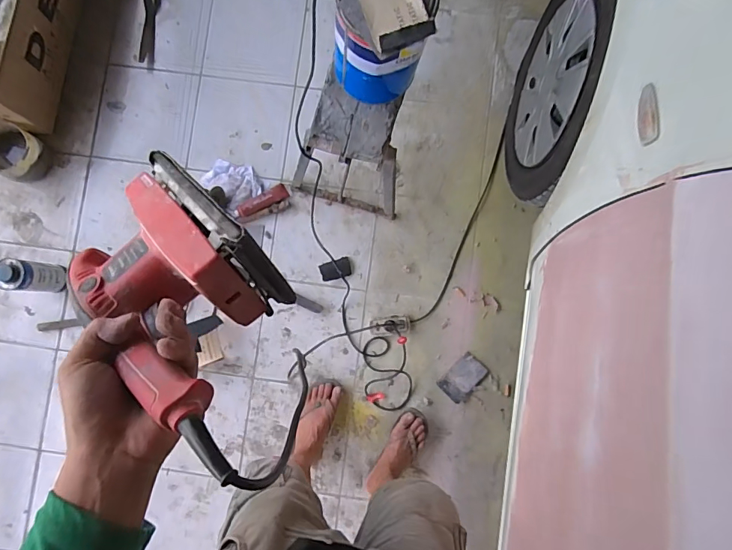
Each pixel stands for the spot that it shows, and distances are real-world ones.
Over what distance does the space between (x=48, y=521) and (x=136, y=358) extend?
0.389 feet

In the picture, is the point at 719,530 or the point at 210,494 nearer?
the point at 719,530

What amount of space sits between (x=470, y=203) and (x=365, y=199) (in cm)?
34.4

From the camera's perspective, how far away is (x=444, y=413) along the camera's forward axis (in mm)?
1366

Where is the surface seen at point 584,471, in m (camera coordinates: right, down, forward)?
(0.328, 0.300, 0.701)

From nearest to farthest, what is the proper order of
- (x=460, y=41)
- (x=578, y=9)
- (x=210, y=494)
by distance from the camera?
1. (x=578, y=9)
2. (x=210, y=494)
3. (x=460, y=41)

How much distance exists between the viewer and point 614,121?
2.574 feet

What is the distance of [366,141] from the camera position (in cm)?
94.0

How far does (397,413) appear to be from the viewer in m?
1.352

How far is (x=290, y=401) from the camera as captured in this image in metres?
1.346

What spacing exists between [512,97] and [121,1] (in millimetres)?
1345

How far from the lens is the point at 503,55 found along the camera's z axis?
1555 mm

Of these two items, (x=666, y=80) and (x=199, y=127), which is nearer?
(x=666, y=80)

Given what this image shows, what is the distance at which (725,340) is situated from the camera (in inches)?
20.46

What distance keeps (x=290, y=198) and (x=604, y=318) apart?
95.8cm

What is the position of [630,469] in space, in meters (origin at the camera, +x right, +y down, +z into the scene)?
(0.342, 0.255, 0.608)

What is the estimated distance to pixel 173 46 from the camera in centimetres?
141.5

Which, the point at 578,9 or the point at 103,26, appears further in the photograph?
the point at 103,26

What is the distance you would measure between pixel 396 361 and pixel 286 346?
0.345 metres

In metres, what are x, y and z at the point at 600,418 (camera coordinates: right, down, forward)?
(0.343, 0.213, 0.684)

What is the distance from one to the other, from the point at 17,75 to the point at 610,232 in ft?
4.887

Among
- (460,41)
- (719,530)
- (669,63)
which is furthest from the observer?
(460,41)

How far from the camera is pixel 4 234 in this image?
1.329 m
